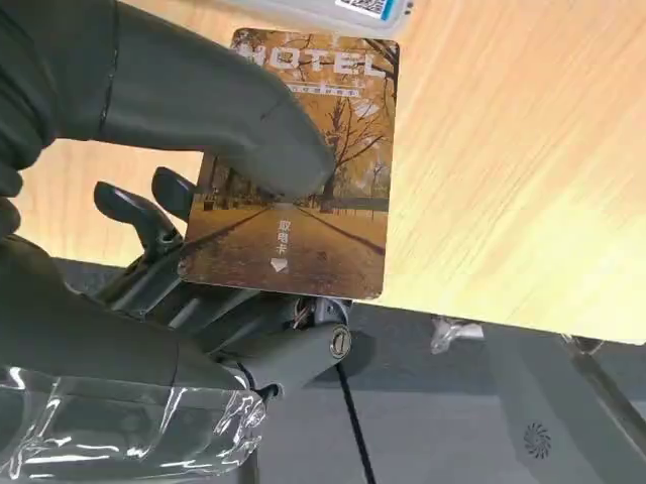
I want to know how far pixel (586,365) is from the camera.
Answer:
1749 mm
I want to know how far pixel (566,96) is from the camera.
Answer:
288 mm
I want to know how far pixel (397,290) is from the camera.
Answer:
359 mm
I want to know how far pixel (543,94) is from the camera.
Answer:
282 mm
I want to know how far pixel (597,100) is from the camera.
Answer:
296 mm
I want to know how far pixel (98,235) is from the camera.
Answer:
258 mm
